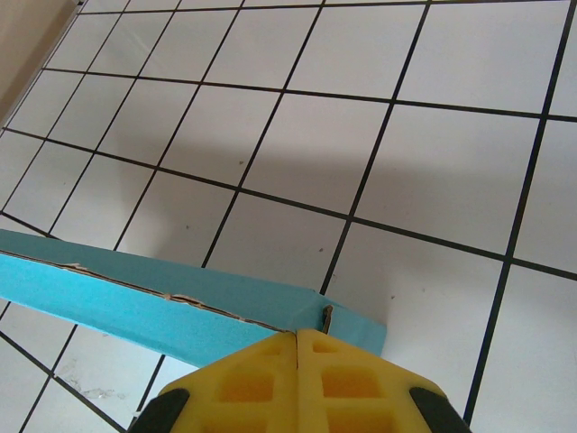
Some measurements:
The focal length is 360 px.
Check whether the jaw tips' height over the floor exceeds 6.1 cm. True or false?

true

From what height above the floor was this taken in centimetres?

23.4 cm

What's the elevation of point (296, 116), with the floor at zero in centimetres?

0.0 cm

